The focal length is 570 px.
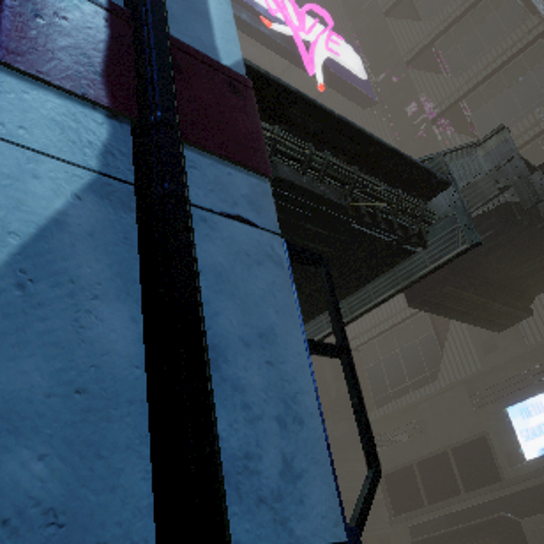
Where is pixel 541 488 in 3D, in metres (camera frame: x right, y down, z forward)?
(13.59, 10.82, 27.55)

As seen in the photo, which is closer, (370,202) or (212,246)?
(212,246)

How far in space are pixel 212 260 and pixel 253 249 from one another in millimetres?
391

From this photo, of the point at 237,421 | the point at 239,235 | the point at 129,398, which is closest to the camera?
the point at 129,398

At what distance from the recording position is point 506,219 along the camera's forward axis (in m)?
15.8

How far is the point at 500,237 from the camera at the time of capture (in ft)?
53.0

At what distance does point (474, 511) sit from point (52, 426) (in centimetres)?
3247

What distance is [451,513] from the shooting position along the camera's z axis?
3100cm

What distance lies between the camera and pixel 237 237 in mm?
3712

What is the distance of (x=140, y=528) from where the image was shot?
2388mm

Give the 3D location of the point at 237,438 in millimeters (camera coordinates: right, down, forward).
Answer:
(-160, 839, 2916)

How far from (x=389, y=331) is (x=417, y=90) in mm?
17286

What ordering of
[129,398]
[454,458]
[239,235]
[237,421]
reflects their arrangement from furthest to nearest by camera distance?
1. [454,458]
2. [239,235]
3. [237,421]
4. [129,398]

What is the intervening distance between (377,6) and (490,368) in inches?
1210

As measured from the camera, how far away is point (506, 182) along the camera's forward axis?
14524 mm

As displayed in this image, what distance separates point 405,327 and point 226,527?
35.3 meters

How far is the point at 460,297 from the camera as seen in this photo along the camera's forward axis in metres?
17.9

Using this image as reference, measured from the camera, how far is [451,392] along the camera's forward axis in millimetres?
32392

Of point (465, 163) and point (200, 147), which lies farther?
point (465, 163)

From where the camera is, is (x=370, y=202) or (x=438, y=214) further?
(x=438, y=214)

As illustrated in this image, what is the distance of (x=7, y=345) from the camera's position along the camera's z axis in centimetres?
242

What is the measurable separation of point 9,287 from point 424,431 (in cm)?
3733

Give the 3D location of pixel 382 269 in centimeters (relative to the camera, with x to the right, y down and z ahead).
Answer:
(206, -6, 1020)
